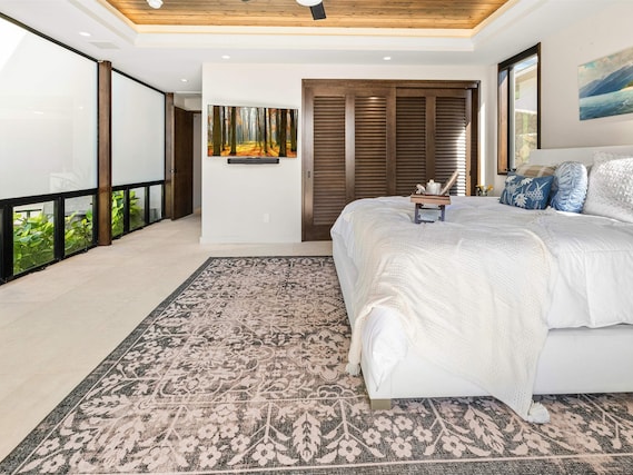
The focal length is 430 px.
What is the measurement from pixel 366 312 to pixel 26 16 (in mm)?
4128

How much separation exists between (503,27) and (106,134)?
188 inches

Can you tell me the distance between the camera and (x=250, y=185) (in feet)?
19.4

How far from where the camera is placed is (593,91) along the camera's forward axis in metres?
3.81

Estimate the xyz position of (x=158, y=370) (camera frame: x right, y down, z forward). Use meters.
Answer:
(-0.80, 0.68, 2.19)

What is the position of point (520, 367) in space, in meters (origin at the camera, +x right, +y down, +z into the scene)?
(0.83, 0.53, 1.75)

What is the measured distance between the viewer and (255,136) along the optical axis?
568 cm

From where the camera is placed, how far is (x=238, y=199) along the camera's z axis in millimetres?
5925

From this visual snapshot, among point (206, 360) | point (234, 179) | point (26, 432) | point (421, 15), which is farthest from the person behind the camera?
point (234, 179)

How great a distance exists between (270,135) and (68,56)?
7.92ft

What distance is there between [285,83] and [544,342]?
16.1ft

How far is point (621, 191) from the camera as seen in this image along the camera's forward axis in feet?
8.49

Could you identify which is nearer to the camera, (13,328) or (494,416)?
(494,416)

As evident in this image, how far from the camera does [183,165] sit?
8.64m

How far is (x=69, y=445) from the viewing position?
1593mm

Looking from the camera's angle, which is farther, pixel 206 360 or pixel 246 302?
pixel 246 302

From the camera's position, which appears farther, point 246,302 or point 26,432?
point 246,302

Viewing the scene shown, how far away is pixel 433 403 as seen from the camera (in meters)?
1.87

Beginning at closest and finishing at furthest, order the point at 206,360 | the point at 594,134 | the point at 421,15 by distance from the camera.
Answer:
the point at 206,360 < the point at 594,134 < the point at 421,15

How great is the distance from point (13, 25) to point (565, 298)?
15.8ft

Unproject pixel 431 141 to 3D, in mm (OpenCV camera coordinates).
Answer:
(1590, -1328, 5947)

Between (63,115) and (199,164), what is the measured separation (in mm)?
5306

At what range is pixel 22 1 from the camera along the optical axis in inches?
138
